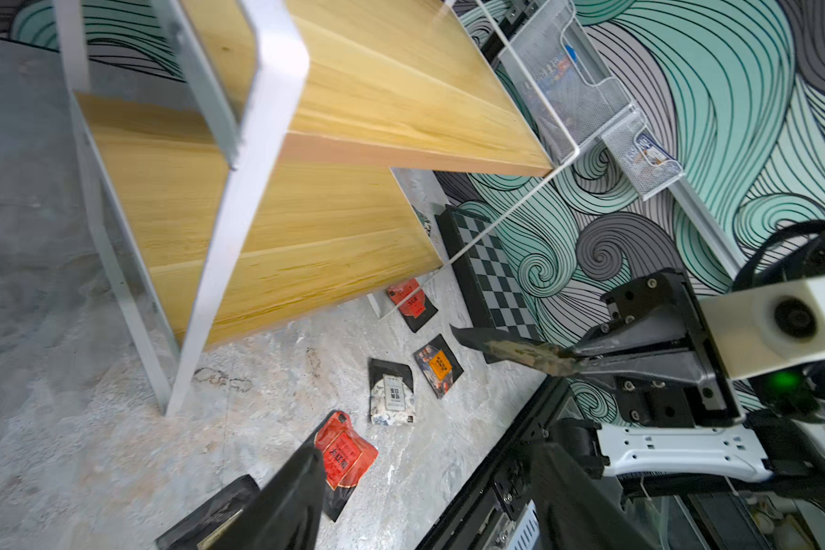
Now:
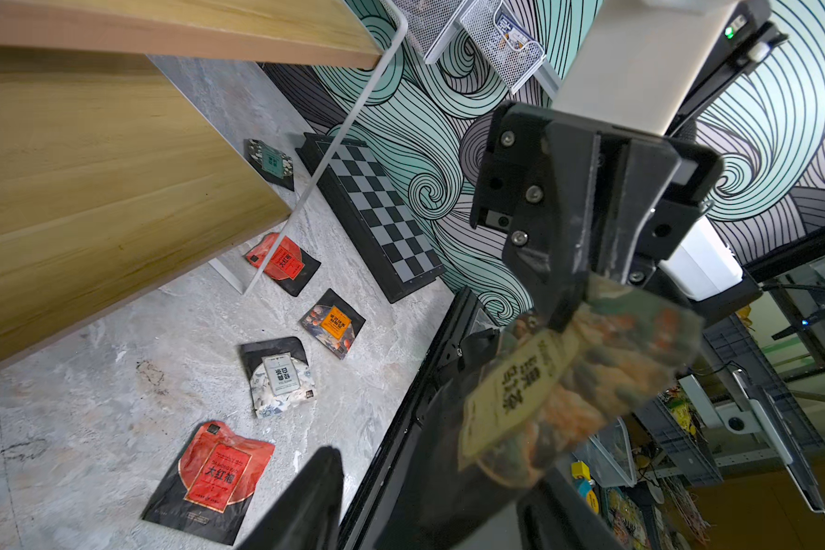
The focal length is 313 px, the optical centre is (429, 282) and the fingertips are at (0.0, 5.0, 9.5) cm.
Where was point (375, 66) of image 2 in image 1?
[544, 177]
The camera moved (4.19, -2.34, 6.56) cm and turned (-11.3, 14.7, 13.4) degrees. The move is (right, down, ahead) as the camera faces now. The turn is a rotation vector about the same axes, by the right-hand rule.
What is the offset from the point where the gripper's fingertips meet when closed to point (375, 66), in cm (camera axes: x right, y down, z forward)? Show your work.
In image 1: (544, 177)
Lens distortion: small
With the camera's turn undone = (544, 177) rotated by (11.3, -14.7, -13.4) degrees = (431, 94)
Parallax in x = 431 - 375 = 56 px
Pixels from centre = 431 - 429 = 2 px
Depth = (focal length × move right - pixels from centre × move ahead) / parallax = (313 × 4.19 - 2 × 6.56) / 56 = (1311.47 - 13.12) / 56 = 1298.35 / 56 = 23.2 cm
Right of the camera ≈ -4.0 cm
Down from the camera ≈ -15.0 cm
Offset = (right, down, depth) - fingertips = (-4.0, -15.0, 23.2) - (0.0, 5.0, 9.5) = (-4.0, -20.0, 13.7) cm
Between the fingers? no
